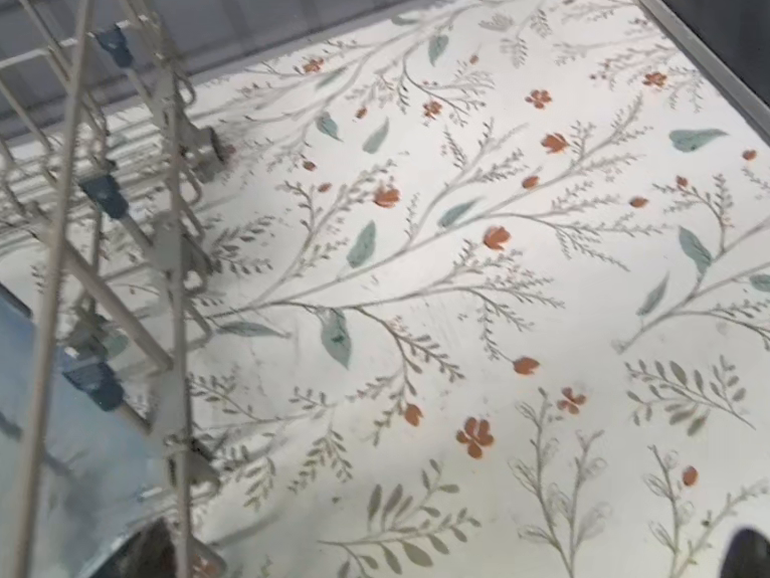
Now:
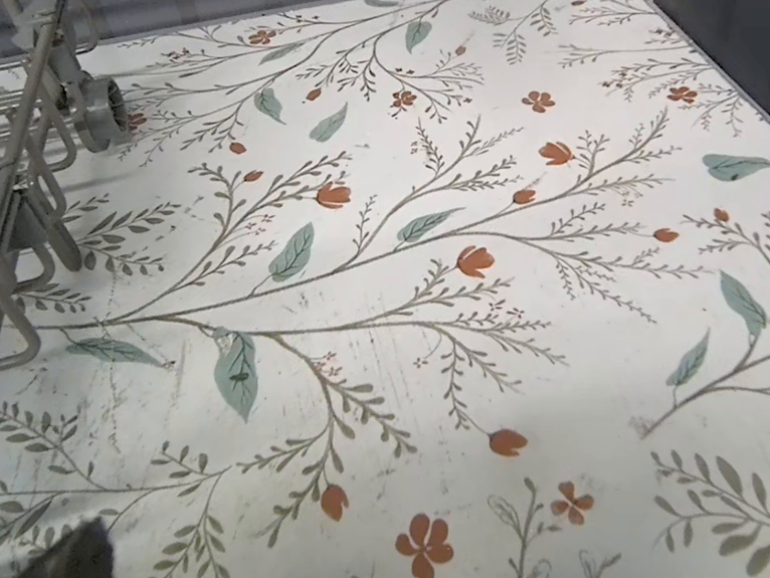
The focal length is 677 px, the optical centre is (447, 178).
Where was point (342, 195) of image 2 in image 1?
[393, 196]
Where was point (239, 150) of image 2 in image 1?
[311, 167]
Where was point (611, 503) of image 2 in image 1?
[597, 398]
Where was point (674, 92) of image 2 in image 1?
[648, 78]
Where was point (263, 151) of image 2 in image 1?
[329, 166]
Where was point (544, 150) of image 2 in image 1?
[544, 141]
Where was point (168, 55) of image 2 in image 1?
[242, 91]
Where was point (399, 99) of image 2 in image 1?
[428, 109]
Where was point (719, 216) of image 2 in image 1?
[680, 182]
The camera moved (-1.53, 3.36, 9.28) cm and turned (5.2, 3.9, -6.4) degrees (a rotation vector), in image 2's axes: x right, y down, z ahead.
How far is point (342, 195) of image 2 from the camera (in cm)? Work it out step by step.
Match in image 1: (393, 196)
Lens distortion: small
Corrected for the turn = (393, 196) rotated by (-5.2, -3.9, 6.4) degrees = (341, 249)
Parallax in y = 249 - 195 = 54 px
Pixels from centre = 249 - 178 = 71 px
Depth = (focal length * move down - pixels from centre * move ahead) / parallax = (677 * 3.36 - 71 * 9.28) / 54 = (2274.72 - 658.88) / 54 = 1615.84 / 54 = 29.9 cm
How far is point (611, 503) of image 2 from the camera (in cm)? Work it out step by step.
Match in image 1: (597, 398)
Lens distortion: small, but non-square pixels can throw off triangulation
Depth by eye ≈ 20.6 cm
